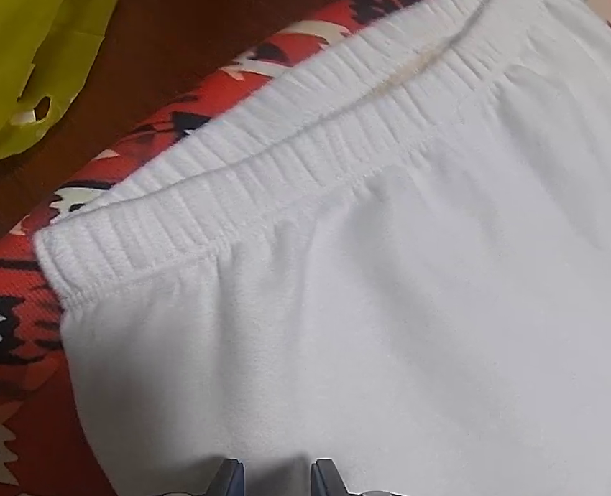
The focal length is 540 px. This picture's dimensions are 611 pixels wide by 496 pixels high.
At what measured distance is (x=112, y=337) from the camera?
0.528 ft

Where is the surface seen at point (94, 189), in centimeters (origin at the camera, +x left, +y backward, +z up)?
(7.6, -18.4, 2.3)

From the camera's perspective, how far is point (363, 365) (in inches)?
7.25

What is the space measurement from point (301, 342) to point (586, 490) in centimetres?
15.2

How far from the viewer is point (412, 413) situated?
0.18 m

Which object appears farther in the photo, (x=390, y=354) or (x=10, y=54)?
(x=10, y=54)

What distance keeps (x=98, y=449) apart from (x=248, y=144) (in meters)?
0.12

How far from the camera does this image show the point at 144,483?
0.15 meters

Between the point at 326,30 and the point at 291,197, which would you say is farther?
the point at 326,30

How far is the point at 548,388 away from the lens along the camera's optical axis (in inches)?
8.18

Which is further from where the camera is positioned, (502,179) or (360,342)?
(502,179)

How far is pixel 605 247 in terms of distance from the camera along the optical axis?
242 mm

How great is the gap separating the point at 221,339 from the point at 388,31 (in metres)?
0.17

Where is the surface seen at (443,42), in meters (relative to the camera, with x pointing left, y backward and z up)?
(-0.069, -0.251, 0.106)

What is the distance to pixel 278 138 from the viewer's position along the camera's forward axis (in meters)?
0.20

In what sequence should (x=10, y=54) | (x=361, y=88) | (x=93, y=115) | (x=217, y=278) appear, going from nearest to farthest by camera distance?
(x=217, y=278) → (x=361, y=88) → (x=10, y=54) → (x=93, y=115)

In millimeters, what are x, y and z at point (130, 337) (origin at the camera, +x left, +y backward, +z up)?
(56, -163, -28)

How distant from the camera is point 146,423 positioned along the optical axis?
157 millimetres

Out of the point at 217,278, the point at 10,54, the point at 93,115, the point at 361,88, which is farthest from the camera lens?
the point at 93,115

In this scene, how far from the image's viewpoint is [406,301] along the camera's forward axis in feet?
0.65

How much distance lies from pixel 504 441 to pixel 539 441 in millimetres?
20

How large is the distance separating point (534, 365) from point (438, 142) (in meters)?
0.10

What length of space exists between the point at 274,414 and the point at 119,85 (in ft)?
2.32
